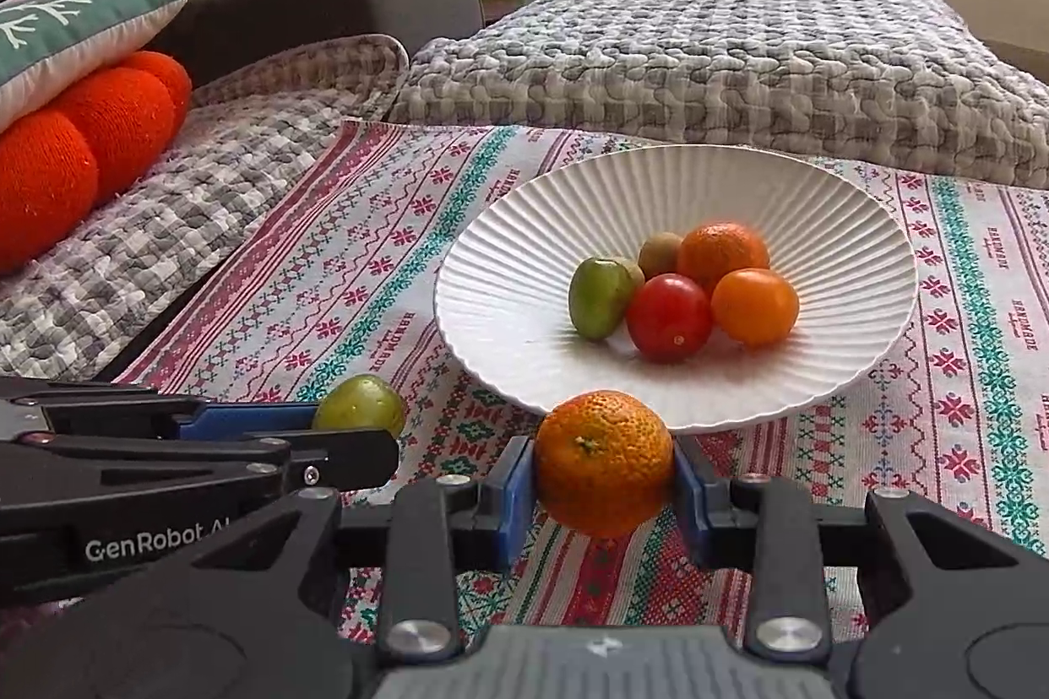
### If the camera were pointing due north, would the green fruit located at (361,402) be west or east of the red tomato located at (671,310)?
West.

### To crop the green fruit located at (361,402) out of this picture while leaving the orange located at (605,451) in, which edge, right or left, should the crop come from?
Left.

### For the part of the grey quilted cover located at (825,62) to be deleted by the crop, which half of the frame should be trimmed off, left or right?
Right.

